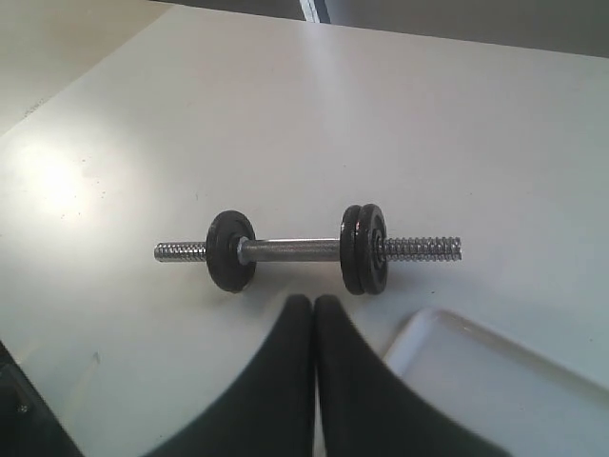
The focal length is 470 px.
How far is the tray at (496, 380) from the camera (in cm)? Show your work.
True size ≈ 9.0 cm
Edges: (481, 435), (525, 347)
Apparent size = sqrt((525 - 481)^2 + (435 - 347)^2) = 98 px
Distance = focal length * true size / apparent size = 470 * 9.0 / 98 = 43.2 cm
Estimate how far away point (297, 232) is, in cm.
60.9
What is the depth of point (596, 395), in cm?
39.7
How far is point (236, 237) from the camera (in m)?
0.543
